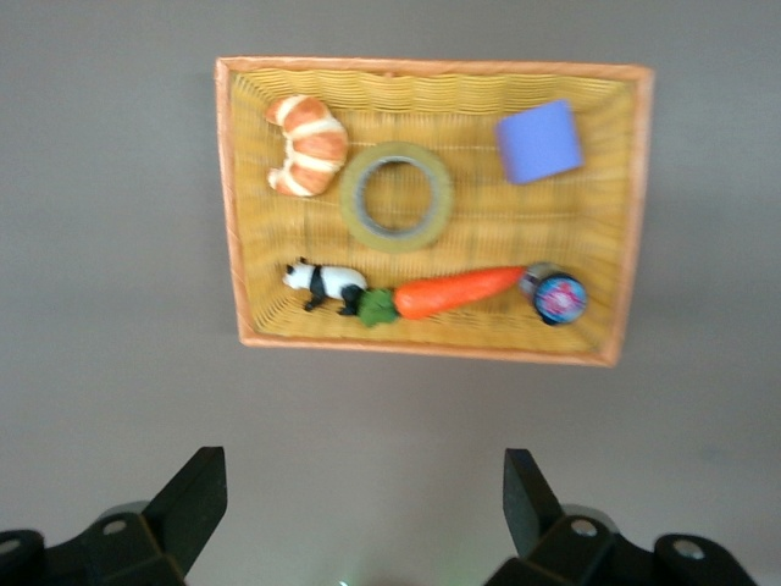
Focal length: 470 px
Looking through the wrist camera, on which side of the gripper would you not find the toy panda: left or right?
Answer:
right
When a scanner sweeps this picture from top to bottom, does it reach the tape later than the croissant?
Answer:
yes
